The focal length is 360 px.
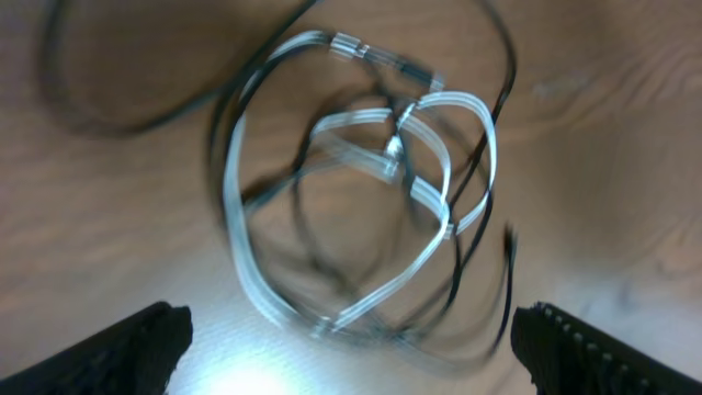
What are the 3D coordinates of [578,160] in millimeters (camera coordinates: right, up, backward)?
(230, 38, -362)

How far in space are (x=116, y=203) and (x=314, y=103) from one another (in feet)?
0.447

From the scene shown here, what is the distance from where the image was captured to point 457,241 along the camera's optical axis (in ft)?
0.976

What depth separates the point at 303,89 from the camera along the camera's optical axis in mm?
247

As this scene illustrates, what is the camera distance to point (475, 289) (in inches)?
11.98

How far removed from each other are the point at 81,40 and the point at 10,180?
3.31 inches

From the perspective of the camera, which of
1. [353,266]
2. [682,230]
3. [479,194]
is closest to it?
[353,266]

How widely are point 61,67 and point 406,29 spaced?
0.229m

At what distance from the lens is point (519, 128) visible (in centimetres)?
32.9

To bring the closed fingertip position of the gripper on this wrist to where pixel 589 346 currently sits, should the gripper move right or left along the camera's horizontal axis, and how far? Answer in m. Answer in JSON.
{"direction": "right", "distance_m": 0.049}

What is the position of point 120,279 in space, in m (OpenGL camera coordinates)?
(-0.133, -0.046, -0.201)

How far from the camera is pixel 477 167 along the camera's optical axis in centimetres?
30.8

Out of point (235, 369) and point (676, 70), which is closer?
point (235, 369)

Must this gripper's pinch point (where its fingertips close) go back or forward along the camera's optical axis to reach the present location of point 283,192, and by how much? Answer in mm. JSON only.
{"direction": "forward", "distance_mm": 144}

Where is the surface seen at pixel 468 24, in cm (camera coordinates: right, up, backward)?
(10.0, 15.0, -30.8)

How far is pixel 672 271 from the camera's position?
428mm

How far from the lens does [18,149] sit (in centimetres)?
18.4

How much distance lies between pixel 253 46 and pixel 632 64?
423mm

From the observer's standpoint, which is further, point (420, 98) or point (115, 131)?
point (420, 98)

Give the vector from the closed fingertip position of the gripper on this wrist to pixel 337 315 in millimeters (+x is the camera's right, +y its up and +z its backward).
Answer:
(-11, -50, -158)

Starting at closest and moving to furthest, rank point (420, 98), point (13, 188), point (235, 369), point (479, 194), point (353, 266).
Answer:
point (13, 188)
point (235, 369)
point (353, 266)
point (420, 98)
point (479, 194)

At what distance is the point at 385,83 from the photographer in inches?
10.73

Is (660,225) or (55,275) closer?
(55,275)

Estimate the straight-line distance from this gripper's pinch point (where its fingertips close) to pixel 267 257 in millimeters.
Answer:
150

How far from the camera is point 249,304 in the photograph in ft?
0.751

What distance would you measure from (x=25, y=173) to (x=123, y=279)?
0.241 feet

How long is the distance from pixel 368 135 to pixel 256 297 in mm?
138
